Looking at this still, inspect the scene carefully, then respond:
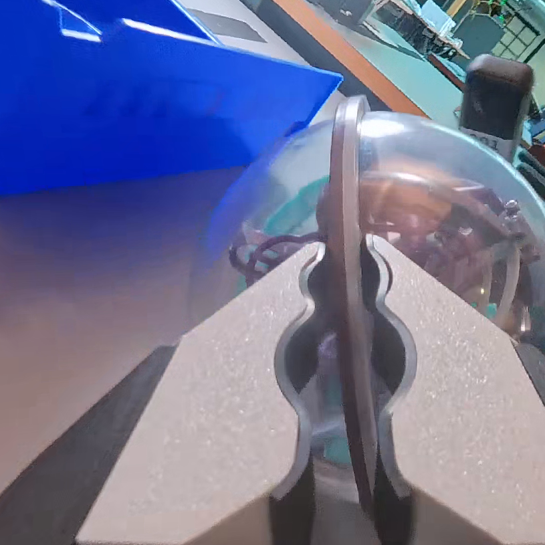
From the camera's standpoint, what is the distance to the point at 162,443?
79mm

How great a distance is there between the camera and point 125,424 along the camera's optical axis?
0.271 ft

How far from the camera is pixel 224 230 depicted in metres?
0.17

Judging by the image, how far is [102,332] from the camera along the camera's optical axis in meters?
0.24

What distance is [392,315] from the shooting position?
101mm

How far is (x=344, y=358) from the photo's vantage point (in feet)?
0.44

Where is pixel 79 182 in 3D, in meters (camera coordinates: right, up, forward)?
(-0.099, 0.046, 0.305)

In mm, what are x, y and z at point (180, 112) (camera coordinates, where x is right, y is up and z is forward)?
(-48, 88, 314)

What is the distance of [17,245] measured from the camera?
25.6 cm

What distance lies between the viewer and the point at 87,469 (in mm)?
76

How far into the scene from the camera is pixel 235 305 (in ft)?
0.35
